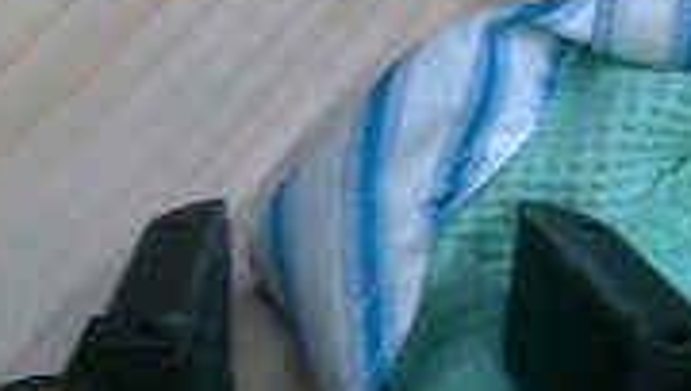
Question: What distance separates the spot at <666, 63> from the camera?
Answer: 115 mm

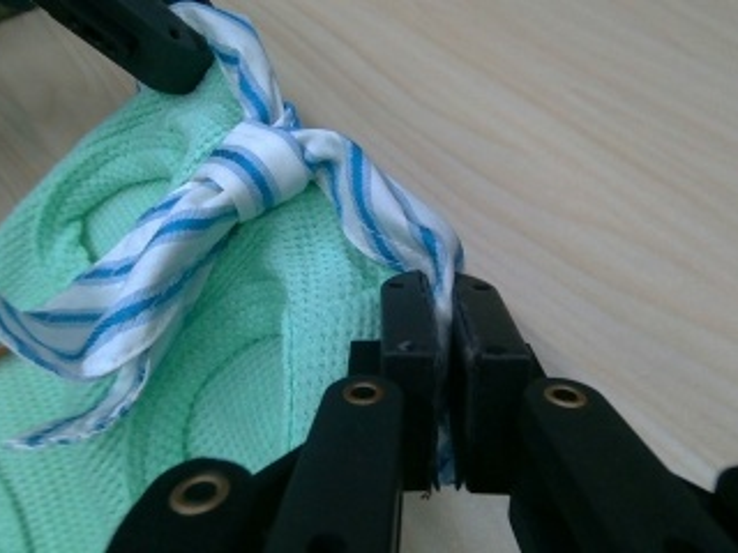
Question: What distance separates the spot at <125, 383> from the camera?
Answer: 115 mm

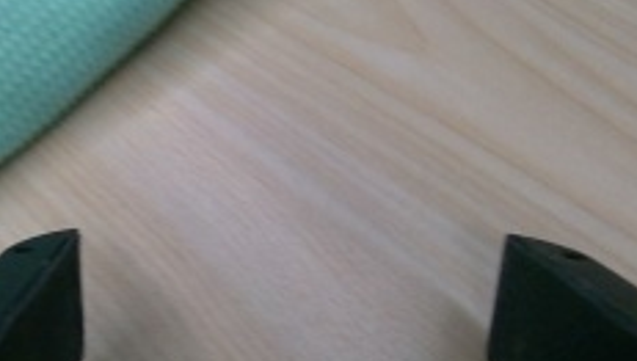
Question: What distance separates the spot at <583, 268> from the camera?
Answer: 84 mm

